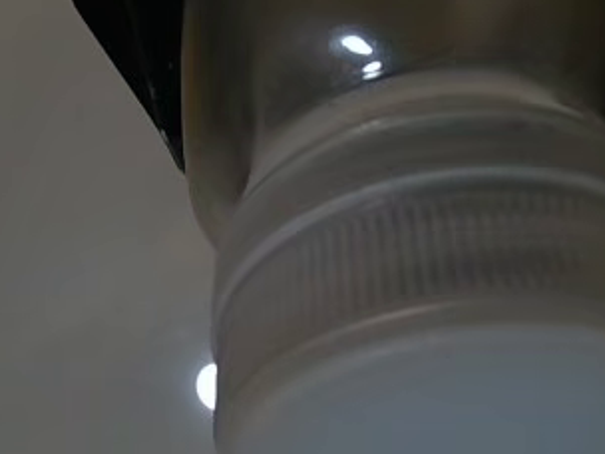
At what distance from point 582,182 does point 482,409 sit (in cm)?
1.9

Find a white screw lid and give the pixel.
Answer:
(458, 385)

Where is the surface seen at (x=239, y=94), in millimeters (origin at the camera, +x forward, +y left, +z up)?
(73, 6, 12)

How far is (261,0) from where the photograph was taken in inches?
2.82

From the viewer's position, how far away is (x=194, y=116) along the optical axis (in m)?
0.079

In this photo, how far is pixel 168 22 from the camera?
78 millimetres

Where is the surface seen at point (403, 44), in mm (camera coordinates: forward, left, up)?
(66, -8, 15)

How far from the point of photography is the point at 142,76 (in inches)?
3.15

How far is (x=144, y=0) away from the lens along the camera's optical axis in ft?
0.249

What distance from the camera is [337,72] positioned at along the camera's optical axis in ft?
0.221

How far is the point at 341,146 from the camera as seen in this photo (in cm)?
6.4

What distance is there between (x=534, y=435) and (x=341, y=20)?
0.038 metres

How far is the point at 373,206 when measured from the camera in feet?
0.197
